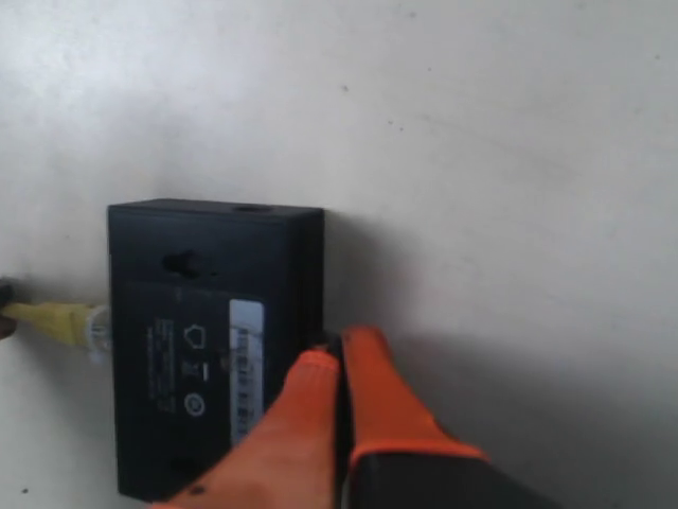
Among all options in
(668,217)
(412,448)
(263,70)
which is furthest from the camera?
(263,70)

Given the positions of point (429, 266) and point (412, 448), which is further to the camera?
point (429, 266)

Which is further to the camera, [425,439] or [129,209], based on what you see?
[129,209]

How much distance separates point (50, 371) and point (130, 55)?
10.8 centimetres

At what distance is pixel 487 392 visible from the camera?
0.417 feet

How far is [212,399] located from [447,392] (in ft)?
0.188

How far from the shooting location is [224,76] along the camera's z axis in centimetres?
14.2

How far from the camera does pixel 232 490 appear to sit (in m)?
0.062

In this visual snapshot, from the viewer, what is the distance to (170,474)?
0.426 ft

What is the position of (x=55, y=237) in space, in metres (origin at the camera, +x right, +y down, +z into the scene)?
(-0.090, 0.002, 0.169)

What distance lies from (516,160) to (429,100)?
0.025m

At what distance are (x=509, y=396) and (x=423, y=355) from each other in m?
0.022

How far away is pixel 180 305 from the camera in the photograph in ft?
0.398

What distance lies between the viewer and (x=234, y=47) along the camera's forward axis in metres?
0.140

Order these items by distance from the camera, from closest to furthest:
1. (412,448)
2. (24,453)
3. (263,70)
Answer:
(412,448) < (263,70) < (24,453)

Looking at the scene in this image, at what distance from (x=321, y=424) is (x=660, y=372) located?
8.0 cm

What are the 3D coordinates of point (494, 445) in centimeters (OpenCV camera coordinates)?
(3.8, 5.2, 12.8)

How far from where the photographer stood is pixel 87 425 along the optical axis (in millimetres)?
174

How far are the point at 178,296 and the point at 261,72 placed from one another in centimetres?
6.1

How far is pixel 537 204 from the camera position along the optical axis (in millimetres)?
118

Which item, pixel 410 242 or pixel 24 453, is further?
pixel 24 453

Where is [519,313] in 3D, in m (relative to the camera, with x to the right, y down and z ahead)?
(0.042, 0.019, 0.122)

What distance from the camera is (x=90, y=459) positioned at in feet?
0.577
